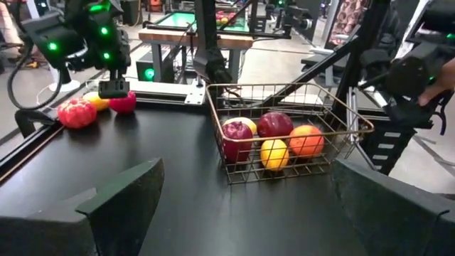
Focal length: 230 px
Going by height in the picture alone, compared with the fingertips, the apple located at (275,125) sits higher.
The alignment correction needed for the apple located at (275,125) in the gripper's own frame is 8.9 centimeters right and 10.6 centimeters down.
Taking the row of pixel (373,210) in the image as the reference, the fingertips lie above it.
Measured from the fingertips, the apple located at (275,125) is 40.3 centimeters away.
